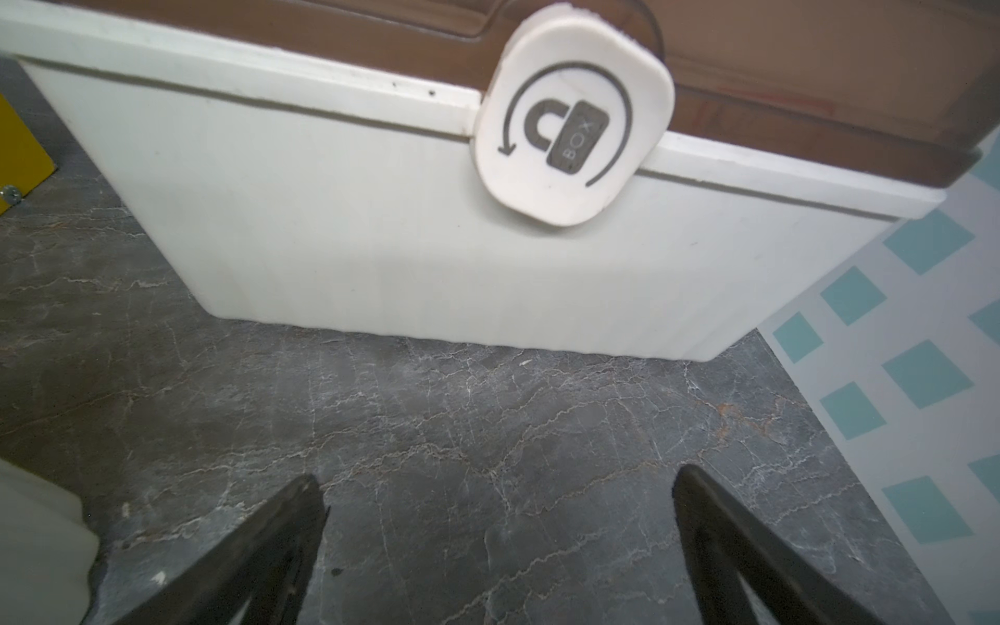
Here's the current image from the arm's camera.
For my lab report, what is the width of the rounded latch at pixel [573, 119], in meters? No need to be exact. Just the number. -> 0.05
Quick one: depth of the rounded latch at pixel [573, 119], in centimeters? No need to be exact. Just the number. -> 10
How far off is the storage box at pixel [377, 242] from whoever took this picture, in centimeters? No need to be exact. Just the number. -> 15
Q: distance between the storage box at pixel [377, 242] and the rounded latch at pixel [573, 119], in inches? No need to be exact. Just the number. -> 3
